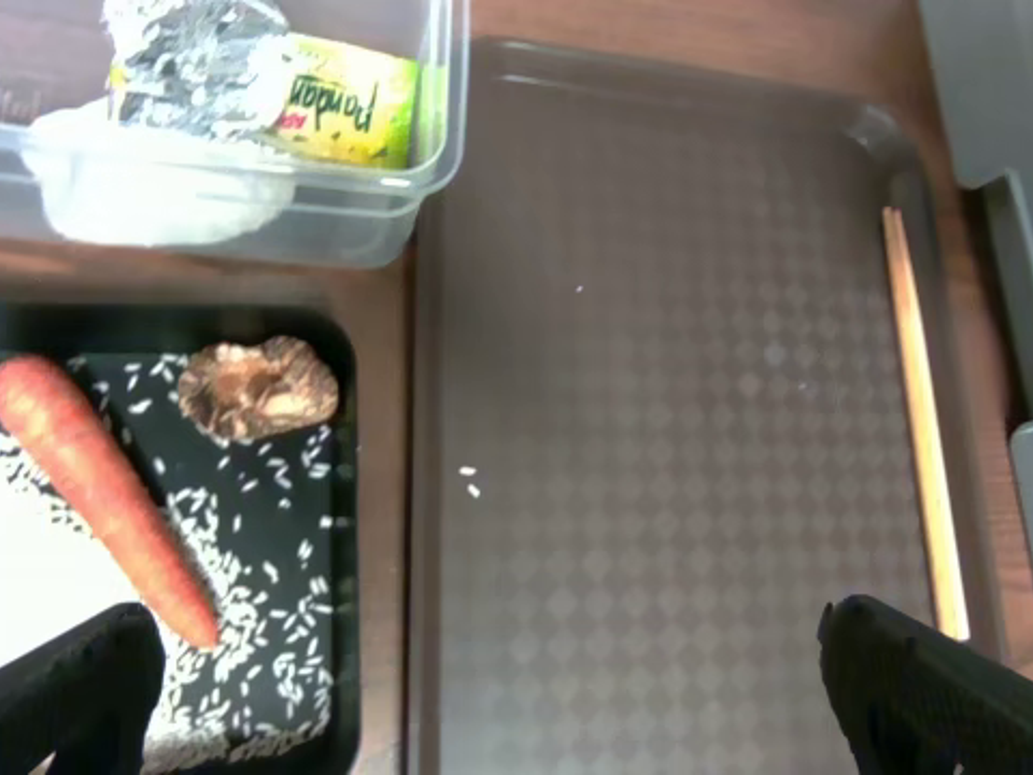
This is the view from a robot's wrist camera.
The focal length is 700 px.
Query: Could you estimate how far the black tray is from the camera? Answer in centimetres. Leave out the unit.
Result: 28.5
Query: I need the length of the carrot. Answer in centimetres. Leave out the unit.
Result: 13.1
